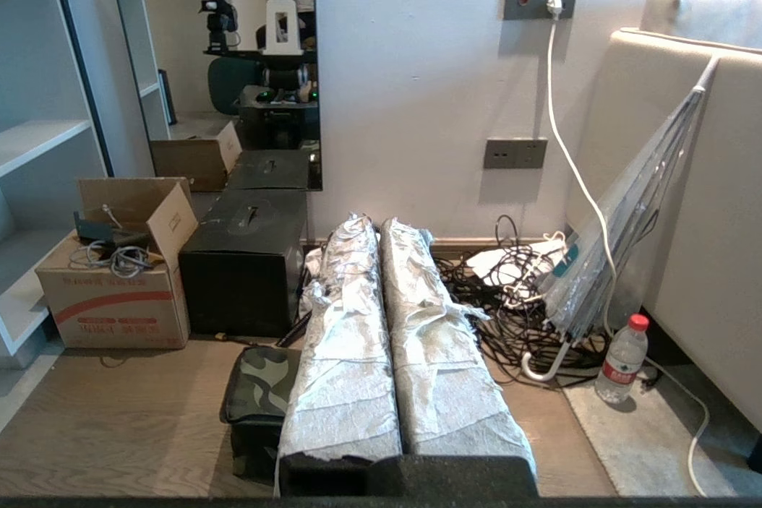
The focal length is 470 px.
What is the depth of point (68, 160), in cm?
135.0
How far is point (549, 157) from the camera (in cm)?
135.7
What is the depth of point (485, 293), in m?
1.290
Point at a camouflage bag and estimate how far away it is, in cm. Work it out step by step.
Pixel: (265, 367)
Edges: (239, 476), (268, 347)
Apparent size = sqrt((268 - 239)**2 + (476 - 347)**2) = 132 px
Physical size ~ 23.7 cm
Depth = focal length * physical size / apparent size = 470 * 23.7 / 132 = 84.4 cm
